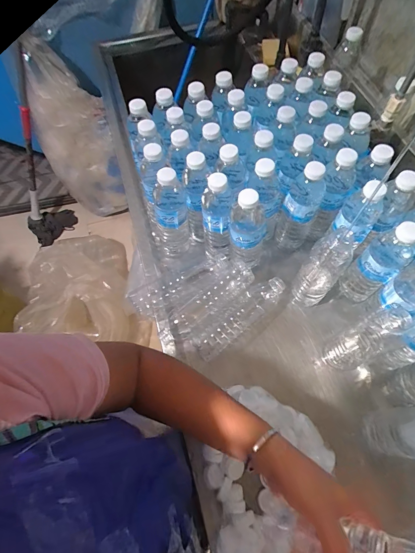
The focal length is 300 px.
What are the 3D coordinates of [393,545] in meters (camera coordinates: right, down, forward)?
(0.147, 0.212, 0.239)

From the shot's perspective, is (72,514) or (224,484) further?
(224,484)

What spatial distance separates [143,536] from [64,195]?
6.212 ft

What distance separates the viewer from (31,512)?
189mm

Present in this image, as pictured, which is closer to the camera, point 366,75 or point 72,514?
point 72,514

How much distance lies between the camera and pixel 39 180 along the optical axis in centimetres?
192.3

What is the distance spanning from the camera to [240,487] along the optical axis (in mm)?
451

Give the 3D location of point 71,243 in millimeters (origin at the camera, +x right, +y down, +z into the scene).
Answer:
(-686, -164, 1526)

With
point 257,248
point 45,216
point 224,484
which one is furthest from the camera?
point 45,216

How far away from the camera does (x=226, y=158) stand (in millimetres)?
508

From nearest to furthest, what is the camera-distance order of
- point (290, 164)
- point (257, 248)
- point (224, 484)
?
point (224, 484) → point (290, 164) → point (257, 248)

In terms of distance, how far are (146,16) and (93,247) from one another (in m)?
0.976

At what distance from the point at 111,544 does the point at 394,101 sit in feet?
2.391

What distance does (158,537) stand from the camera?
0.292 metres

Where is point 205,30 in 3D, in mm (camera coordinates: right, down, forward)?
(-8, -857, 1050)

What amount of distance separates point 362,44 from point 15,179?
2.095 metres

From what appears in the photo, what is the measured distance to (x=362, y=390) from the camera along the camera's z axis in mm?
522

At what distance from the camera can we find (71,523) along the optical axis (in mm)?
208

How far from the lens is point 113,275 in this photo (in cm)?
143.7

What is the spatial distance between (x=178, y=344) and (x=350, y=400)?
317 millimetres

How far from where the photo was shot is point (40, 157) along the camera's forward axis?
6.162ft

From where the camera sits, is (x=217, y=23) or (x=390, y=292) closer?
(x=390, y=292)

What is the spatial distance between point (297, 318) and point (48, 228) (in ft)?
5.353
